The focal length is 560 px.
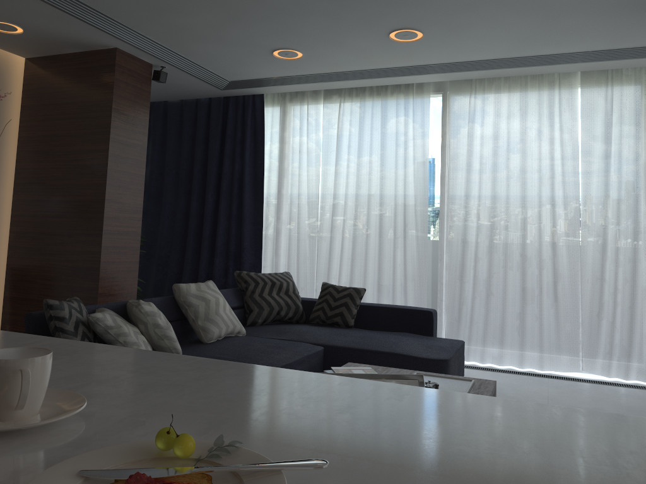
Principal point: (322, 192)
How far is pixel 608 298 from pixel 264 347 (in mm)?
2892

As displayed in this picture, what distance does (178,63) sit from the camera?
4.96 m

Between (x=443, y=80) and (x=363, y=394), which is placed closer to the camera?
(x=363, y=394)

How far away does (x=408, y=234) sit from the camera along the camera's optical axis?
5.26 m

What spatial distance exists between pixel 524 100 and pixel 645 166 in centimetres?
111

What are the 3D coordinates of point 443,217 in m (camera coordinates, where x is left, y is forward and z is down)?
(-1.13, 5.24, 0.23)

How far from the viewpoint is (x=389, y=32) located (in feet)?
13.3

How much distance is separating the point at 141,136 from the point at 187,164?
1.32m

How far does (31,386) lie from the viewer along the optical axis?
716mm

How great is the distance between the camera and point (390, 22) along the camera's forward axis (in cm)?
387

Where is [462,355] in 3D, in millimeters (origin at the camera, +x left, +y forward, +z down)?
(-1035, 4148, 1218)

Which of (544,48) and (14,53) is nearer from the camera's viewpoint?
(544,48)

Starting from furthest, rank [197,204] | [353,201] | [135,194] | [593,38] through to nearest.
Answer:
[197,204] > [353,201] > [135,194] > [593,38]

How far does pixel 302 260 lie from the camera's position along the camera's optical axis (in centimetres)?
564

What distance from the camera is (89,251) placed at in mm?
4503

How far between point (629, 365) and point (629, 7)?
9.03ft

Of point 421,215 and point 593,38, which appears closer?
point 593,38

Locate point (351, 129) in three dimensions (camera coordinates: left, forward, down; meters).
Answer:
(-0.29, 5.59, -0.63)

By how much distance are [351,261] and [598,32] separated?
288 cm

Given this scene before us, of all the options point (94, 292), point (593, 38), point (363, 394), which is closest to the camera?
point (363, 394)

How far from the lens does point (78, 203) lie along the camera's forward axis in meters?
4.60

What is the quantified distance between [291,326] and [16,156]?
2961mm

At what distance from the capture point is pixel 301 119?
5.76 meters
